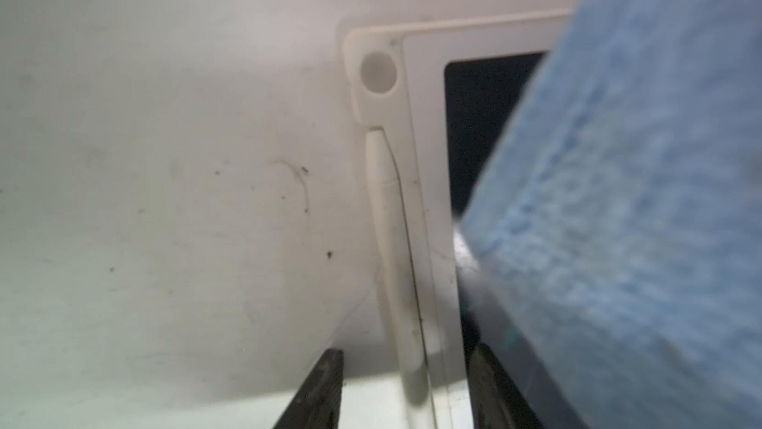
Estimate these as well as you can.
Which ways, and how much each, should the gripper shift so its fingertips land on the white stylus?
left by 0.6 centimeters, up by 5.3 centimeters, forward by 0.9 centimeters
